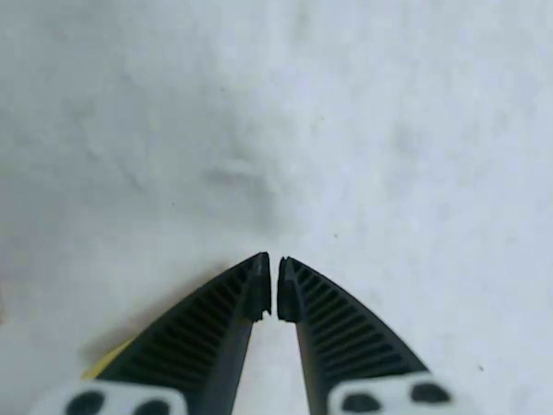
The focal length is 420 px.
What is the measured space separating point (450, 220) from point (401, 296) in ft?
0.10

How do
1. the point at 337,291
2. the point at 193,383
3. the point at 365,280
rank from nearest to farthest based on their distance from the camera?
1. the point at 193,383
2. the point at 337,291
3. the point at 365,280

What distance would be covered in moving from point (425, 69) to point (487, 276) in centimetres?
6.8

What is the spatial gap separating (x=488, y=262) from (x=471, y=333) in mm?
26

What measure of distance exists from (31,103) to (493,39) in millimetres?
132

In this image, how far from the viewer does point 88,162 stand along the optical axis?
0.13 metres

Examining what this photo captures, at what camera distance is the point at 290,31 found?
0.11m

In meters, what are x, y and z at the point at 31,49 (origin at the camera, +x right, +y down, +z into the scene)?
(-0.069, -0.045, 0.121)

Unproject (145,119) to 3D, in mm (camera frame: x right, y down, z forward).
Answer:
(-38, -26, 125)

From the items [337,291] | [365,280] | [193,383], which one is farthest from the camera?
[365,280]

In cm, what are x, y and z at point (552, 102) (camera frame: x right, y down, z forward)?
(7.7, -2.9, 11.5)

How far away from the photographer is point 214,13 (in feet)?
0.38

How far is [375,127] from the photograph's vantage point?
12.0 cm

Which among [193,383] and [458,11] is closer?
[193,383]

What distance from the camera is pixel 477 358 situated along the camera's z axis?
0.14 m

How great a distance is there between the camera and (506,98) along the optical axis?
0.12 m

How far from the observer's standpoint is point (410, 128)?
12.0 cm

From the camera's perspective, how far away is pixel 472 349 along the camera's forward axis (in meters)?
0.14

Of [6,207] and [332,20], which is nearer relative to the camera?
[332,20]

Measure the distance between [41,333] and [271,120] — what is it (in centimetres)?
11.2

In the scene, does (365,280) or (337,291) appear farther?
(365,280)

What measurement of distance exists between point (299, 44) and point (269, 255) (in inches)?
2.50

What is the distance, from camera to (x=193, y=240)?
0.14 metres
